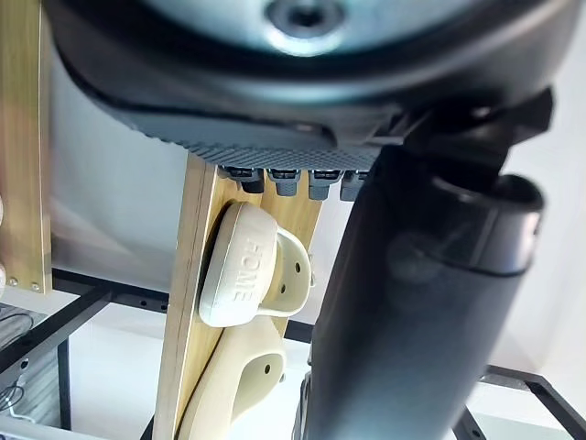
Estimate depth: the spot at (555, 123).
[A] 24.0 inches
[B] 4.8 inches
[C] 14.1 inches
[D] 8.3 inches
C
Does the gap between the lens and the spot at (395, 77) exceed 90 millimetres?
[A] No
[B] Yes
A
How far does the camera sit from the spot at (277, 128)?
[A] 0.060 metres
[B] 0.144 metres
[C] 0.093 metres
A
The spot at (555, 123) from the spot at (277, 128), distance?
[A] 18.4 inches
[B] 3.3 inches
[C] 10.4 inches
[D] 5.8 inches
A
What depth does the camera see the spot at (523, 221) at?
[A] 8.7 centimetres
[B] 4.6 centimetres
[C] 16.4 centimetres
B
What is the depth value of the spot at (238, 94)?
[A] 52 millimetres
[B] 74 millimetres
A
